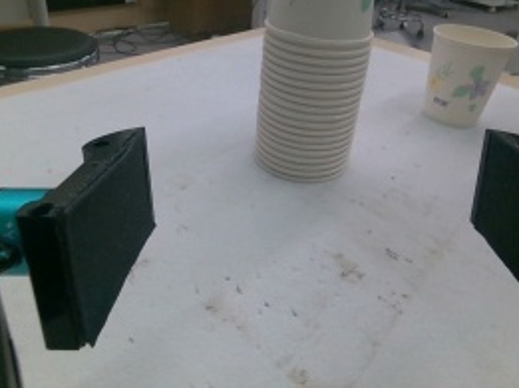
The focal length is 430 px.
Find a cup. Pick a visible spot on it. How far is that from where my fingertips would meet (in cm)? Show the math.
Where the fingertips would meet: at (311, 177), depth ~ 11.4 cm
Cup: at (472, 50), depth ~ 36.5 cm
Forward = object depth - fingertip depth = 36.5 - 11.4 = 25.1 cm
Right of the fingertips ~ 15.8 cm
Down from the fingertips ~ -9.1 cm
Straight-line distance = sqrt(forward**2 + right**2 + down**2) = sqrt(25.1**2 + 15.8**2 + (-9.1)**2) = 31.0 cm
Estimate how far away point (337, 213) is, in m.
0.278
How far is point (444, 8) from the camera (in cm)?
377.2
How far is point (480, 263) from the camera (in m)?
0.249
